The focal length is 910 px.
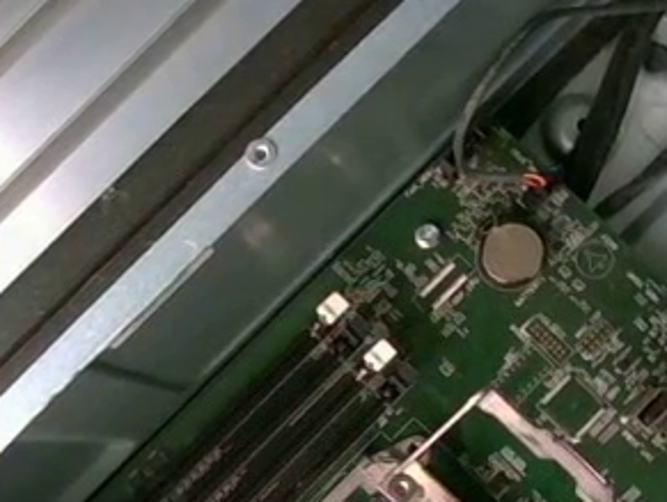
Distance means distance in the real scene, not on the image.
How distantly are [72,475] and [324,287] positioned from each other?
0.099m

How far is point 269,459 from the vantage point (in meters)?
0.286

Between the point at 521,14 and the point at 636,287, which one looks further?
the point at 636,287

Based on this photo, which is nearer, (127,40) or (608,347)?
(608,347)

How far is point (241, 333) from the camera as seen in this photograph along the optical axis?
0.290 metres

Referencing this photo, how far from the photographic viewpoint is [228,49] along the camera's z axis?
330 mm

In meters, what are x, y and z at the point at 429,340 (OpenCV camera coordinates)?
(0.031, 0.029, 0.294)

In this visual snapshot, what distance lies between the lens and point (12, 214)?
12.70 inches

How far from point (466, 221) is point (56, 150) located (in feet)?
0.478

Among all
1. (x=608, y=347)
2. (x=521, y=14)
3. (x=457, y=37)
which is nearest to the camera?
(x=457, y=37)

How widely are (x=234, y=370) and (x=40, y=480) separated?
7.1 cm

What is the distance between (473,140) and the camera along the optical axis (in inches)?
12.00

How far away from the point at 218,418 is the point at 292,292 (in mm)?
47

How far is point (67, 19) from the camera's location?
33.4 centimetres

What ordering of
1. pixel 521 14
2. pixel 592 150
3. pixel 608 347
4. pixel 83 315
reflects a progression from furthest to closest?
pixel 592 150, pixel 608 347, pixel 521 14, pixel 83 315

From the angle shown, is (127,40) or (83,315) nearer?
(83,315)

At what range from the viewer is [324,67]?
0.156 metres

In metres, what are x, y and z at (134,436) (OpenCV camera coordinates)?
(-0.063, 0.059, 0.282)

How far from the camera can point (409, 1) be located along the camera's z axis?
0.514 ft

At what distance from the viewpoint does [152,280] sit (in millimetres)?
151

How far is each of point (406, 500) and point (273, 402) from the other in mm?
53

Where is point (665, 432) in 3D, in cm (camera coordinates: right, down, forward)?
(10.7, 5.8, 28.4)

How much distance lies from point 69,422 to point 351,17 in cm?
11.9
